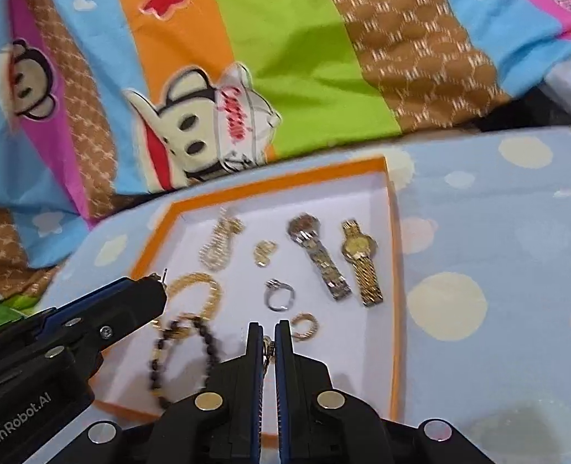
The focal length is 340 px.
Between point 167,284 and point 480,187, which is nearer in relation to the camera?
point 480,187

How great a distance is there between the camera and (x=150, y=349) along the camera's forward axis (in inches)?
9.16

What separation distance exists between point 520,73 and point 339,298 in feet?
1.021

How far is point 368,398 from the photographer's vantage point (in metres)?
0.155

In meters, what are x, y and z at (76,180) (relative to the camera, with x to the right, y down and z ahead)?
(-0.382, -0.100, 0.542)

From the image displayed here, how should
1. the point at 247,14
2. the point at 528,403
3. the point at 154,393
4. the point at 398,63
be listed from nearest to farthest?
the point at 528,403 → the point at 154,393 → the point at 398,63 → the point at 247,14

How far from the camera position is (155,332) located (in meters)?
0.245

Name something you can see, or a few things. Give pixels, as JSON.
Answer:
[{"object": "gold ring", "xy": [305, 324]}, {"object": "small gold earring", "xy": [268, 348]}, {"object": "silver ring", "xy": [279, 293]}]

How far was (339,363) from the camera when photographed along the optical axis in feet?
0.582

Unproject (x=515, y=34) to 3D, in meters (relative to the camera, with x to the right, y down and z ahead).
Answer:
(0.265, -0.229, 0.278)

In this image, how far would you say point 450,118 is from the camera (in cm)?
34.4

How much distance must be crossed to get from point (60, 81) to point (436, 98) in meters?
0.640

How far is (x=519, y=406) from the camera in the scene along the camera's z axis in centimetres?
11.8

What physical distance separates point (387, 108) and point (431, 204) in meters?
0.188

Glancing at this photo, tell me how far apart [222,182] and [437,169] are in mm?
218

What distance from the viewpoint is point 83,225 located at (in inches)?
22.42

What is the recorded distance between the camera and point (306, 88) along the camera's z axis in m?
0.407

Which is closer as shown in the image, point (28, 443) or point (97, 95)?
point (28, 443)
